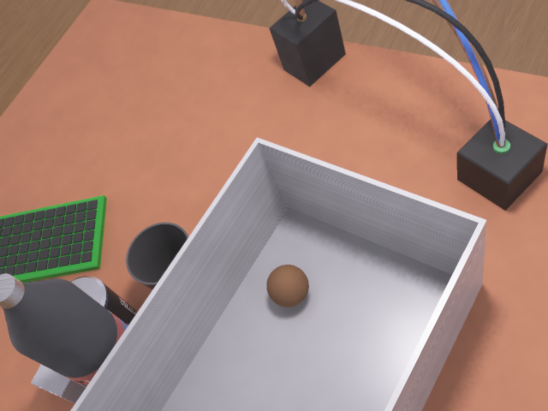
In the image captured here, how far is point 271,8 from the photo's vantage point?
2.13m

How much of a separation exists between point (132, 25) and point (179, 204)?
0.46m

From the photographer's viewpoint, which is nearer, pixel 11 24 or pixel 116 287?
pixel 116 287

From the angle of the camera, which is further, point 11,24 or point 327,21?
point 11,24

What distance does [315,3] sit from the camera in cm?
99.6

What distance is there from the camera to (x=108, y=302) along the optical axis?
817 mm

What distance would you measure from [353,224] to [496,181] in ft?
0.63

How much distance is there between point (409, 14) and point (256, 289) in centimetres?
136.7

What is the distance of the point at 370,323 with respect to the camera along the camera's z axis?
0.81 meters

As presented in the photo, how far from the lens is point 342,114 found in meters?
1.00

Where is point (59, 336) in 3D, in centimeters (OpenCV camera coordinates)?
(-21.9, 13.3, 64.1)

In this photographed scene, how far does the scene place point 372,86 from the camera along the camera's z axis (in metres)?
1.01

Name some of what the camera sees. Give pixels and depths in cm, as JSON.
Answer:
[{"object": "ball", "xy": [288, 285], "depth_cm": 81.1}]

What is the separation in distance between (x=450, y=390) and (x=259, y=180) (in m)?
0.35

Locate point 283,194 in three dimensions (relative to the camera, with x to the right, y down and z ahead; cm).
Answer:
(1.4, -1.5, 90.1)

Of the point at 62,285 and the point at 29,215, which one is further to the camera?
the point at 29,215

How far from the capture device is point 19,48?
237.7 cm

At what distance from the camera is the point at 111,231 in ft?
3.28
